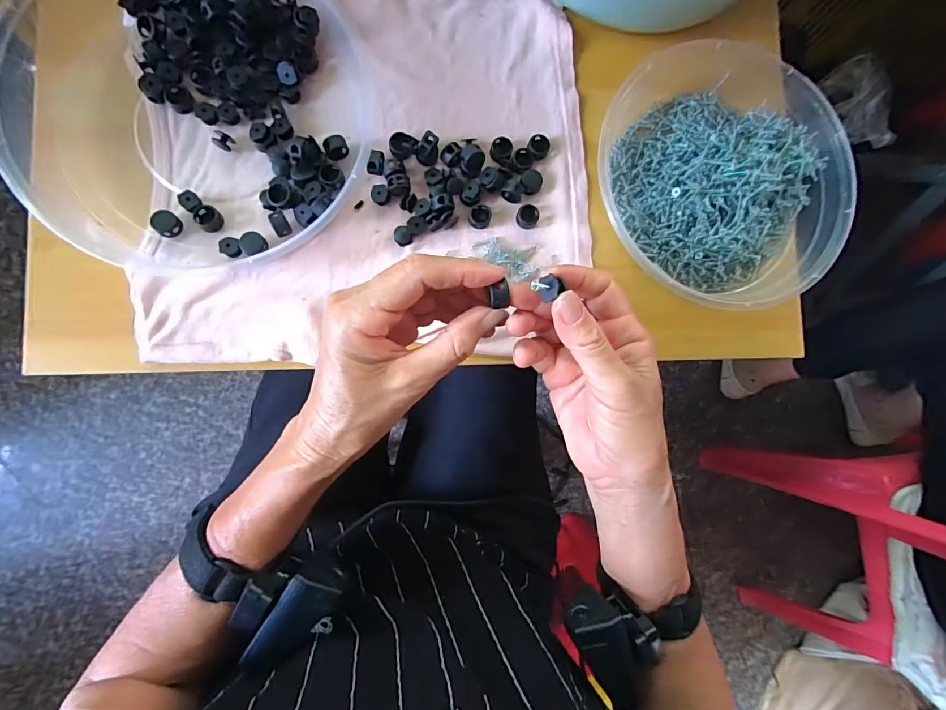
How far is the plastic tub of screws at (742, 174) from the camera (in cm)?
33.8
